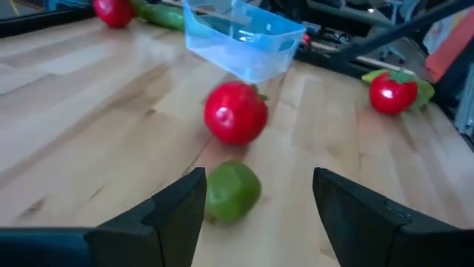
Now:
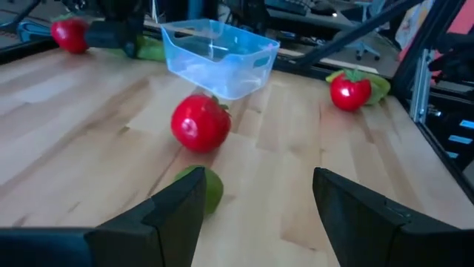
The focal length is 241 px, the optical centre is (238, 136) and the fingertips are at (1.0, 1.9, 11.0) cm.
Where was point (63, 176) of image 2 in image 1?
[85, 158]
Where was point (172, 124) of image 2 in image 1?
[205, 111]
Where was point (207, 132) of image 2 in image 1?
[243, 123]
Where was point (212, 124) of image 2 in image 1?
[249, 115]
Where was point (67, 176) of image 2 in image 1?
[90, 158]
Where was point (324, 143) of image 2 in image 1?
[363, 147]
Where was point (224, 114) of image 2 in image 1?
[262, 106]
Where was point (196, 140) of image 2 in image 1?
[231, 131]
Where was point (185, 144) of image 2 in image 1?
[217, 135]
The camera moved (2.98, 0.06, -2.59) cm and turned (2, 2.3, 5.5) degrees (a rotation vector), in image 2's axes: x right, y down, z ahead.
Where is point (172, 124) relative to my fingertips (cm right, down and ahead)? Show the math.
Match in image 1: (205, 111)
Lens distortion: small
Corrected for the turn = (205, 111) rotated by (-2, -2.3, -5.5) degrees = (193, 123)
Shift in x = 193 − 172 = 21 px
Pixels from centre = 193 − 238 = -45 px
Depth = (focal length × move right − pixels from centre × move ahead) / shift = (241 × 2.98 − (-45) × (-2.59)) / 21 = (718.18 − 116.55) / 21 = 601.63 / 21 = 28.6 cm
Right of the camera = (x − centre x) × depth / focal length = (172 − 238) × 28.6 / 241 = -7.8 cm
Down from the camera = (y − centre y) × depth / focal length = (124 − 136) × 28.6 / 241 = -1.4 cm
From the fingertips = (right, down, depth) − fingertips = (-7.8, -1.4, 28.6) − (1.0, 1.9, 11.0) = (-8.8, -3.3, 17.6) cm
Between the fingers? no
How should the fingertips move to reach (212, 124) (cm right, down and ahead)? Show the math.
Match in image 1: (249, 115)
Lens distortion: small
Corrected for the turn = (249, 115) rotated by (-2, -2.3, -5.5) degrees = (238, 123)
Shift in x = 238 − 212 = 26 px
Pixels from centre = 238 − 238 = 0 px
Depth = (focal length × move right − pixels from centre × move ahead) / shift = (241 × 2.98 − 0 × (-2.59)) / 26 = (718.18 − 0) / 26 = 718.18 / 26 = 27.6 cm
Right of the camera = (x − centre x) × depth / focal length = (212 − 238) × 27.6 / 241 = -3.0 cm
Down from the camera = (y − centre y) × depth / focal length = (124 − 136) × 27.6 / 241 = -1.4 cm
From the fingertips = (right, down, depth) − fingertips = (-3.0, -1.4, 27.6) − (1.0, 1.9, 11.0) = (-4.0, -3.3, 16.6) cm
Between the fingers? no
